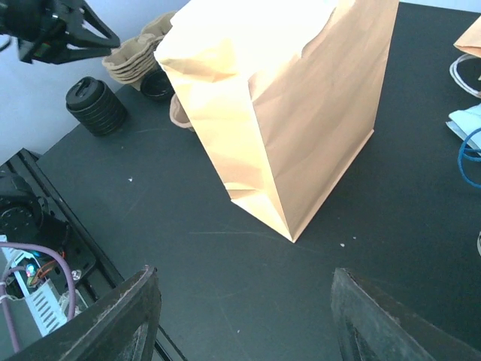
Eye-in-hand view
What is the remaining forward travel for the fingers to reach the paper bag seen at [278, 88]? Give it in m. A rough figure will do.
The paper bag seen at [278, 88]: 0.12 metres.

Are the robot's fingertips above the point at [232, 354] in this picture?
Yes.

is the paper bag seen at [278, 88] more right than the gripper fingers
Yes

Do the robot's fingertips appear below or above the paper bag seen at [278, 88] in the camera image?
In the camera image, the robot's fingertips are below the paper bag seen at [278, 88].

